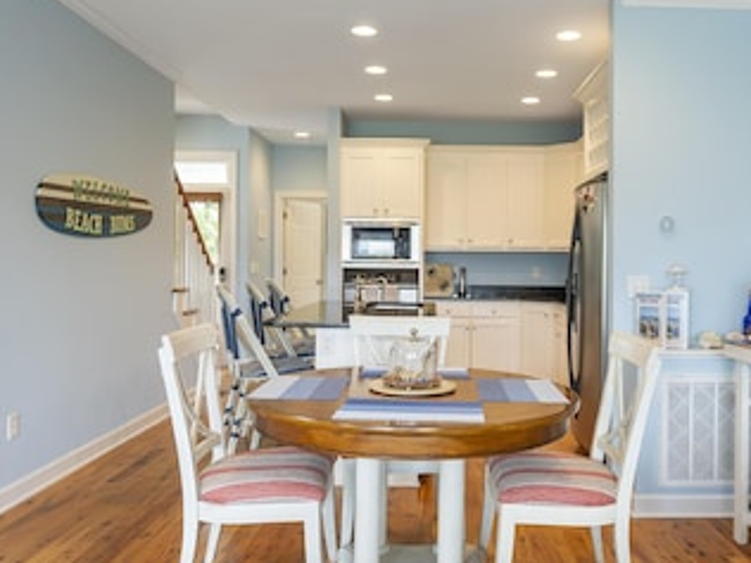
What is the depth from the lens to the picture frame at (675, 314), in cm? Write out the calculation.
Opposite edges: (675, 287), (675, 348)
True size across the view ≈ 29.8 cm
Apparent size = 348 - 287 = 61 px
Focal length ≈ 720 px
Depth = focal length × true size / apparent size = 720 × 29.8 / 61 = 351.7 cm
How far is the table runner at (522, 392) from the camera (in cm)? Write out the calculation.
Opposite edges: (477, 389), (563, 392)
True size across the view ≈ 31.6 cm
Apparent size = √((563 - 477)² + (392 - 389)²) = 86 px
Depth = focal length × true size / apparent size = 720 × 31.6 / 86 = 264.6 cm
